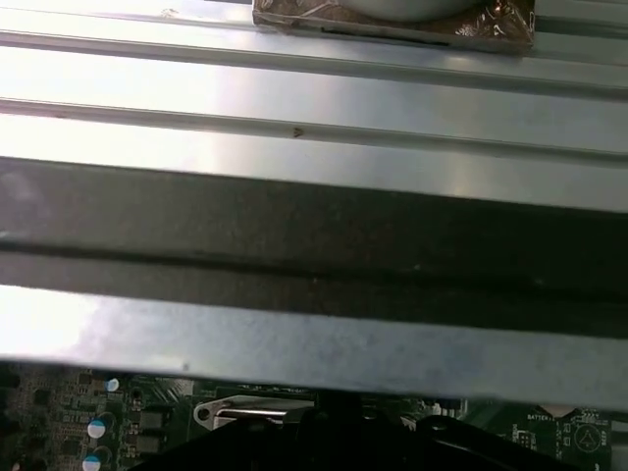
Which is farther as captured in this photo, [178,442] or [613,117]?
[613,117]

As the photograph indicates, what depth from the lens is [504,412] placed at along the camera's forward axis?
0.18m

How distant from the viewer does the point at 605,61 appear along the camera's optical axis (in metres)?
0.23

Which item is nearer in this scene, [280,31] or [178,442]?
[178,442]

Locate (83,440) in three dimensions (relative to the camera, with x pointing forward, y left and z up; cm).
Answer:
(17.4, 10.3, -9.1)

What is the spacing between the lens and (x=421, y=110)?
221 millimetres

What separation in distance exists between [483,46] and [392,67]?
0.05m

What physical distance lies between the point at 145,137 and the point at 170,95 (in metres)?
0.03

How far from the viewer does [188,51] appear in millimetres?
222

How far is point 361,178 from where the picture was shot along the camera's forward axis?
0.22 meters

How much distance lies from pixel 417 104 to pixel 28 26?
8.90 inches

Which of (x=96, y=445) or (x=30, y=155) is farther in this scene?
(x=30, y=155)

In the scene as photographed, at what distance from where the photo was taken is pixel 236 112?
218mm

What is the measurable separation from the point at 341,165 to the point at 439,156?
5.5cm

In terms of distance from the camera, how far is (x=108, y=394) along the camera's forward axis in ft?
0.58

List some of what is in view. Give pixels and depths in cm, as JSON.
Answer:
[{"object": "circuit board", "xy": [58, 422], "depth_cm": 17.5}]

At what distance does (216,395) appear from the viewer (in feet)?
0.58

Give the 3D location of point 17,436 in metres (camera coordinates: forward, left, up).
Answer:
(0.174, 0.133, -0.089)
